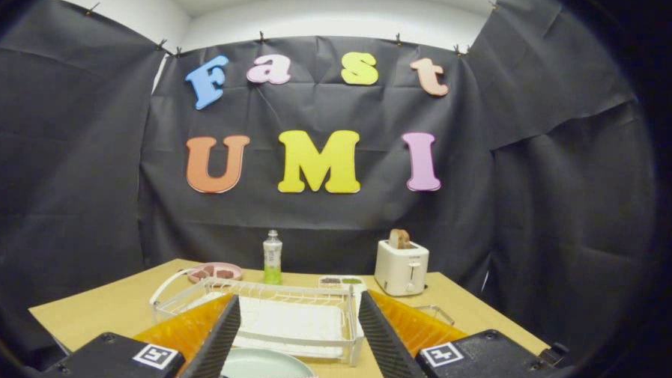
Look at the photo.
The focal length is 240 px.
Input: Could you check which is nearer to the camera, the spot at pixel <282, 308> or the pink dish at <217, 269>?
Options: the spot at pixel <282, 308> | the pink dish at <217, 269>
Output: the spot at pixel <282, 308>
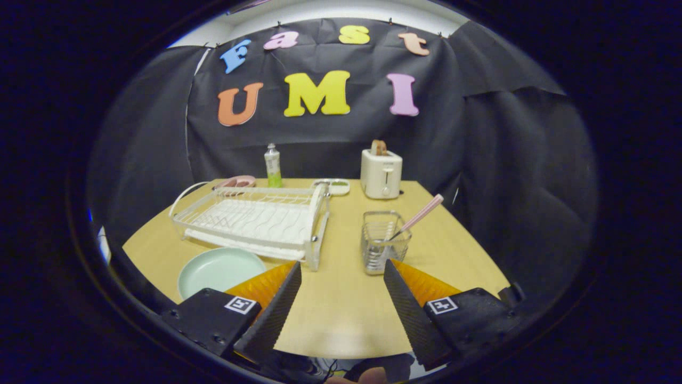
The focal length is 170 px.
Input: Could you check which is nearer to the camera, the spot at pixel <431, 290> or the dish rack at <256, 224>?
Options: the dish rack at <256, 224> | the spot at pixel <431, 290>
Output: the spot at pixel <431, 290>
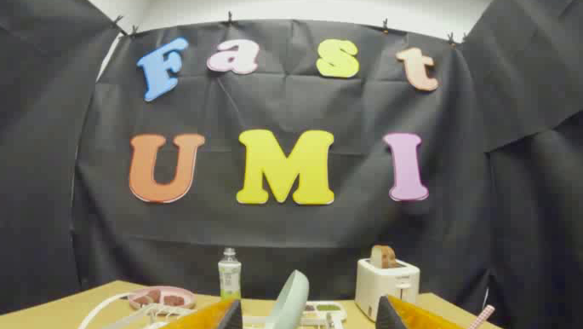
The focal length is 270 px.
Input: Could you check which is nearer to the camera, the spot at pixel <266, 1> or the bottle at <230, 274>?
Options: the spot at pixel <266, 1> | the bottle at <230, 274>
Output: the bottle at <230, 274>
